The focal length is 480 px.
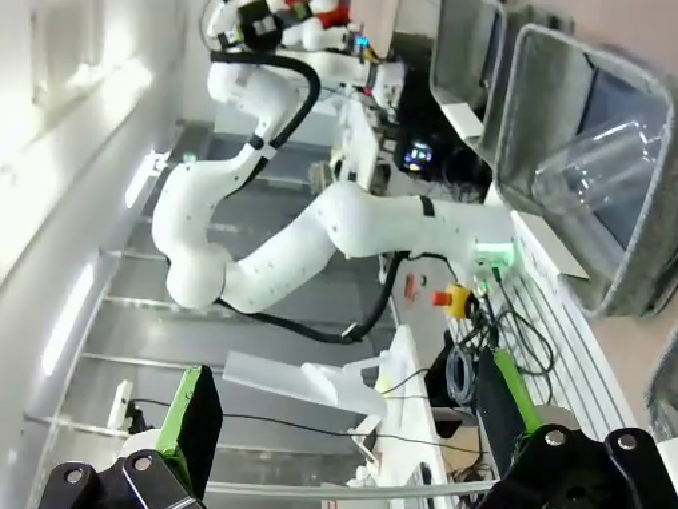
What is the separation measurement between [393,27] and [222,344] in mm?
2943

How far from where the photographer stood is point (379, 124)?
2.27m

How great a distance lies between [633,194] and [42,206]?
3070 mm

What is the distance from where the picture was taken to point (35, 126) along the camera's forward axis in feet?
7.90

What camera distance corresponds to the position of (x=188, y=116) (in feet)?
19.52

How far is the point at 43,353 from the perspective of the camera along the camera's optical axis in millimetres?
2711

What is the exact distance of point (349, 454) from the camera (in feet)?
11.52

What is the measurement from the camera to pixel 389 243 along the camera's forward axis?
88.4cm

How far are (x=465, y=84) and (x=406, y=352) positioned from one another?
66.0 centimetres

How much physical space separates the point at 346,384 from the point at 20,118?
7.667ft

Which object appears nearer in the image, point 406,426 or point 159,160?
point 406,426

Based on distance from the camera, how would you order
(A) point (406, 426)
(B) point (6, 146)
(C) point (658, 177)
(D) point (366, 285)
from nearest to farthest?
(C) point (658, 177), (A) point (406, 426), (B) point (6, 146), (D) point (366, 285)

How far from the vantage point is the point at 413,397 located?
1.09 meters

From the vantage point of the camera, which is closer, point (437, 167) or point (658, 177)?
point (658, 177)

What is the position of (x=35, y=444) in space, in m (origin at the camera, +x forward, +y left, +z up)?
(2.502, 1.937, -1.210)

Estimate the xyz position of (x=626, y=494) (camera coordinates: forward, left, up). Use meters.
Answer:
(0.078, -0.059, -0.049)

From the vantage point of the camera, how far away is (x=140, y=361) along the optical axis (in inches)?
138.31

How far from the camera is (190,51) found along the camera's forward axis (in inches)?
214.19

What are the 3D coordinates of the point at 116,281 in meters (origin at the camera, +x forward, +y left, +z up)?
(3.935, 1.943, -0.233)

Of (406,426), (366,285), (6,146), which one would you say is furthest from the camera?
(366,285)

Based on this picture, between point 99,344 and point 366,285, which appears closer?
point 99,344

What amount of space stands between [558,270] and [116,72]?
4031 millimetres

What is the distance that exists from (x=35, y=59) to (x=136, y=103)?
6.260 ft
